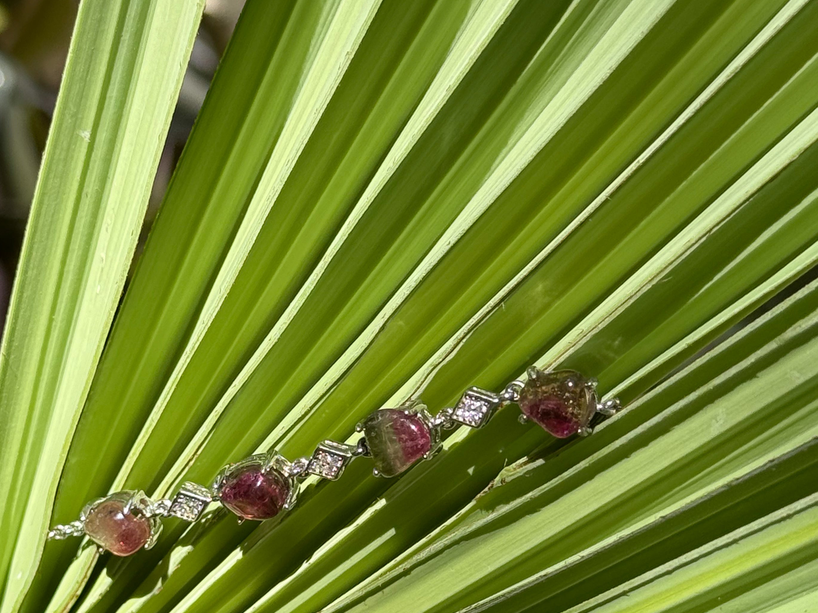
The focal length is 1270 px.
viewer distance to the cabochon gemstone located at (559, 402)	0.161 m
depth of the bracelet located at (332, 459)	0.178 m
